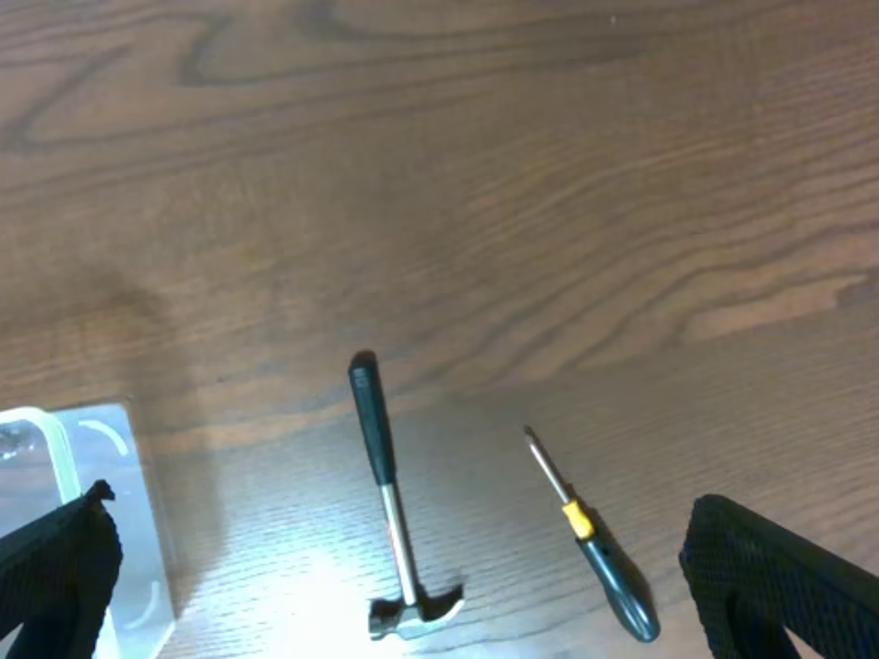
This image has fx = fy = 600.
> Is the screwdriver at (627, 595) further left than the gripper is?
[1] Yes
[2] No
[2] No
> In the wrist camera, up or down from the end effector centerline, how far is the hammer at (411, 615)?
[1] down: 0.27m
[2] up: 0.27m
[1] down: 0.27m
> How far is the hammer at (411, 615) laterally from where the fingertips are? Roughly is fine.
Right: 0.01m
